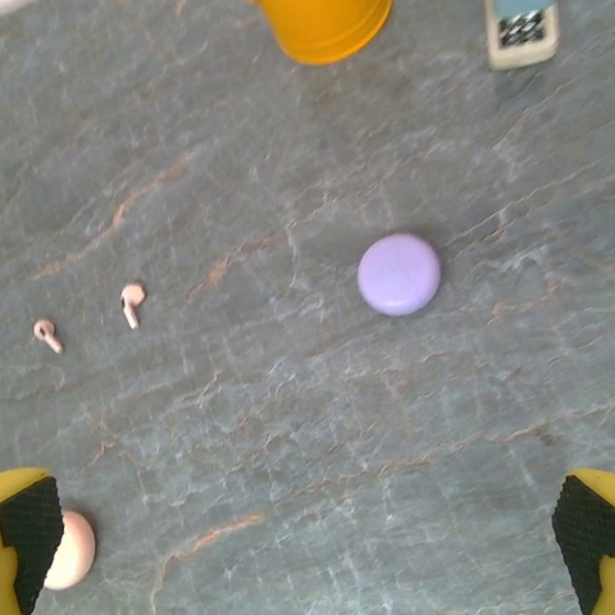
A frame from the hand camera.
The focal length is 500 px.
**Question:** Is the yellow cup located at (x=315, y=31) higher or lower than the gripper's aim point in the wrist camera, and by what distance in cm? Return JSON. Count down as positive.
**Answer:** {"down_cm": -9.1}

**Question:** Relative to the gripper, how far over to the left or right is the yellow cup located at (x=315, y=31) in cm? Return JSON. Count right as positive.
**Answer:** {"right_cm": 0.7}

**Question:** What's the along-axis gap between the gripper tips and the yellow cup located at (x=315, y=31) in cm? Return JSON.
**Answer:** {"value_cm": 32.2}

